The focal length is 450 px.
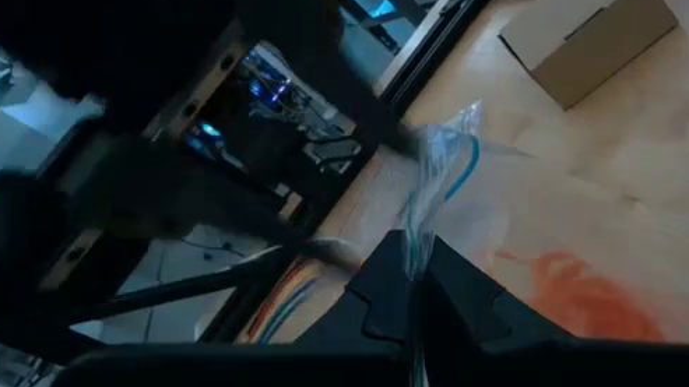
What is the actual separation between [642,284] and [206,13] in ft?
0.854

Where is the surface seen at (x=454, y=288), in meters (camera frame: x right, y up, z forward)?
(0.018, -0.015, 0.074)

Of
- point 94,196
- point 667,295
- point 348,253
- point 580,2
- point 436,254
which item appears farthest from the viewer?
point 348,253

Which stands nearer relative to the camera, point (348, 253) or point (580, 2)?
point (580, 2)

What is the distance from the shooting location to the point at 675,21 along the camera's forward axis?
327mm

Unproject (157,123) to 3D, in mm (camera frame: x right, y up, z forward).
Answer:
(-61, 23, 149)

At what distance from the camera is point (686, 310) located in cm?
22.4

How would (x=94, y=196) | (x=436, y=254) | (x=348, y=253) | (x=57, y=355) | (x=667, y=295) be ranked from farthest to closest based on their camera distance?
(x=57, y=355) > (x=348, y=253) > (x=667, y=295) > (x=94, y=196) > (x=436, y=254)

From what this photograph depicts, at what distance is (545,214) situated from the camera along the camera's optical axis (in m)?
0.333

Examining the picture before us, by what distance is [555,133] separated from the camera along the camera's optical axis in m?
0.372

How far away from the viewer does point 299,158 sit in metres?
0.631

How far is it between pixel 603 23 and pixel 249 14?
0.984 feet

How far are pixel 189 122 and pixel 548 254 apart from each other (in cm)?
25.9

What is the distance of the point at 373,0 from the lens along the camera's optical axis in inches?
96.05

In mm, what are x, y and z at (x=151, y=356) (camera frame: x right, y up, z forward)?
(-15, -13, 37)

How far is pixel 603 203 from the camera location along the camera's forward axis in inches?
11.76

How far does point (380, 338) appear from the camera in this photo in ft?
0.198

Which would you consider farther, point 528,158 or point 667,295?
point 528,158

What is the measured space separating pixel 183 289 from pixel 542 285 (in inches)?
18.72

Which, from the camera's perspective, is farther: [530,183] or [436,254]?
[530,183]

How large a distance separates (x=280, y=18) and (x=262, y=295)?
1.801 ft

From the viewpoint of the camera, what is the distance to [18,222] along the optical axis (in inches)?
5.44

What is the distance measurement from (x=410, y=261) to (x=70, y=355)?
66.3cm
